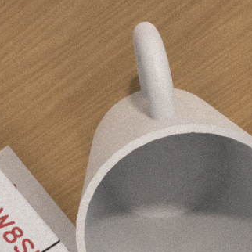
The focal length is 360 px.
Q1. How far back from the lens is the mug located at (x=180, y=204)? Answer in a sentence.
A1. The camera sees the mug located at (x=180, y=204) at a depth of 22.6cm.

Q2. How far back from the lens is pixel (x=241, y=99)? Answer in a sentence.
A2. The camera sees pixel (x=241, y=99) at a depth of 21.4cm.

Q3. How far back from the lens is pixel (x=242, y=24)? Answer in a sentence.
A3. The camera sees pixel (x=242, y=24) at a depth of 20.3cm.

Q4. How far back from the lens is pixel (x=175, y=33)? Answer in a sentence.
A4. The camera sees pixel (x=175, y=33) at a depth of 20.4cm.

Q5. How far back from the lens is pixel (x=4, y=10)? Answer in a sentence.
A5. The camera sees pixel (x=4, y=10) at a depth of 19.7cm.

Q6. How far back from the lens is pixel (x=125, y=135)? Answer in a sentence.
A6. The camera sees pixel (x=125, y=135) at a depth of 13.7cm.

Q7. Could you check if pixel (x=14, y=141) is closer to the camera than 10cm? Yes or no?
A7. no

